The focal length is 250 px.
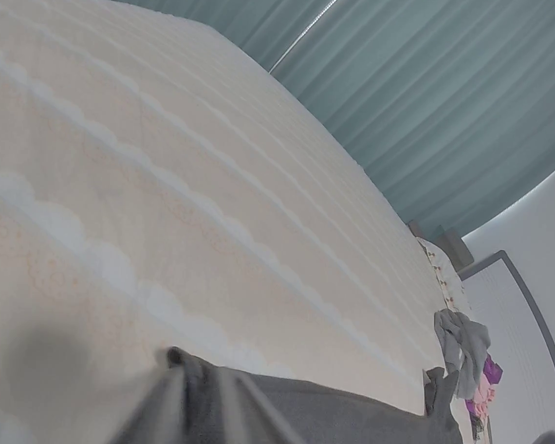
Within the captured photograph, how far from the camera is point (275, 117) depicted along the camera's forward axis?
0.484m

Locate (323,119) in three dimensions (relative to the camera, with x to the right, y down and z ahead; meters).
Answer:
(0.283, -0.585, 1.443)

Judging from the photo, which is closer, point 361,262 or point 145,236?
point 145,236

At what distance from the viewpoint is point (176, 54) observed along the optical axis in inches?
13.14

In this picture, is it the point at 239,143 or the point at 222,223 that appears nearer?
the point at 222,223

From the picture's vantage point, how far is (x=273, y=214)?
23.2 cm

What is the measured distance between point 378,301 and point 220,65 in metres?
0.507

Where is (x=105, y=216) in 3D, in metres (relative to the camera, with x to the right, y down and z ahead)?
(-0.081, -0.004, 0.103)

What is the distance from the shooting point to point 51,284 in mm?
67

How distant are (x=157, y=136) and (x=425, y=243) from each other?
1.617 meters

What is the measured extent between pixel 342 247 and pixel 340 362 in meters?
0.163

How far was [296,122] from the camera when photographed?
635 millimetres

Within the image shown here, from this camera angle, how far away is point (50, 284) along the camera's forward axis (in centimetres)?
6.7

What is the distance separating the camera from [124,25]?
11.09 inches

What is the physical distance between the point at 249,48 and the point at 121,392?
5.068 ft

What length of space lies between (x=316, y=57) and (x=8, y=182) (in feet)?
4.956

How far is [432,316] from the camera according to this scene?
62.4cm

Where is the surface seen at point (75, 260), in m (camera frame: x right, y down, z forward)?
(-0.081, 0.015, 0.080)

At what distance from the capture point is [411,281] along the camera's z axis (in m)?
0.606

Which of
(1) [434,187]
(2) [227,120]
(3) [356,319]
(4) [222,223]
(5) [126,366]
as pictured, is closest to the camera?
(5) [126,366]

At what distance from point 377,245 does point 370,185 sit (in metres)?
0.634

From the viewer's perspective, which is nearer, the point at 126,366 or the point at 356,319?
the point at 126,366

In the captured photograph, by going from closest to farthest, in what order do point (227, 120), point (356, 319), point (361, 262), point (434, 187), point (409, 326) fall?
point (356, 319) → point (227, 120) → point (361, 262) → point (409, 326) → point (434, 187)
